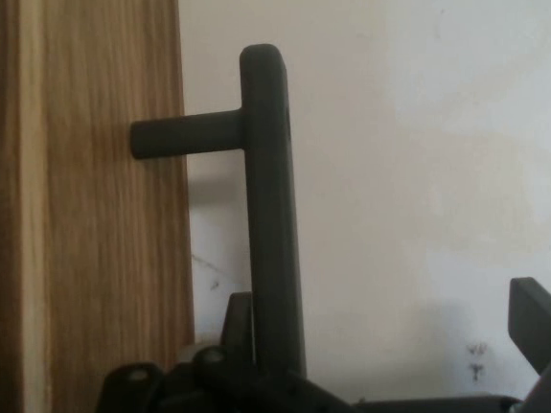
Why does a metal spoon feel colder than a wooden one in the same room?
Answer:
Metal conducts heat away from your hand faster than wood does.
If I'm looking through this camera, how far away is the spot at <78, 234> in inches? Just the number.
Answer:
6.6
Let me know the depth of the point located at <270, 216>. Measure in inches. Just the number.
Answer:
7.1
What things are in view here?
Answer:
Dark bar with a peg, wood-grained strip, pale surface, dark gripper parts
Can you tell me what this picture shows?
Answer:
A dark bar with a short peg sticking out of its side stands in front of a pale, marked surface and a strip of brown wood grain, with dark gripper parts along the bottom.
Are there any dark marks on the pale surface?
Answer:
Yes, there are a few small dark smudges on it.
